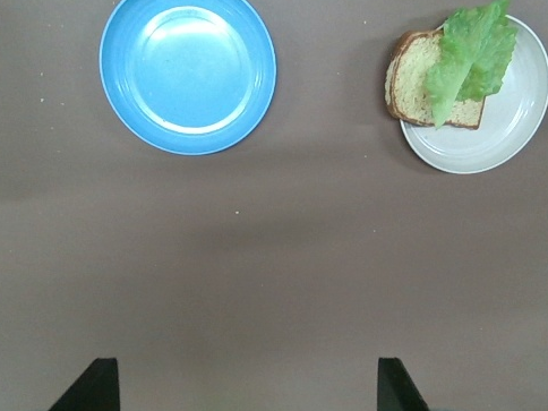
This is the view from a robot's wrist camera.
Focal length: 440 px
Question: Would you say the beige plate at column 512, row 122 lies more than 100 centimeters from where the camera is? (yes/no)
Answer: no

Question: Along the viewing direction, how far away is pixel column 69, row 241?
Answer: 57.8 centimeters

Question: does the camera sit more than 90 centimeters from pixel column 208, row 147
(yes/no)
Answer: no

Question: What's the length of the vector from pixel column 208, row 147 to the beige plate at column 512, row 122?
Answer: 39.6 centimeters

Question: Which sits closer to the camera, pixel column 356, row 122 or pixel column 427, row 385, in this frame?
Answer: pixel column 356, row 122

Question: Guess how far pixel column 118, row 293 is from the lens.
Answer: 60.8 centimeters

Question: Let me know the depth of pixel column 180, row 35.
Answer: 50.2 centimeters

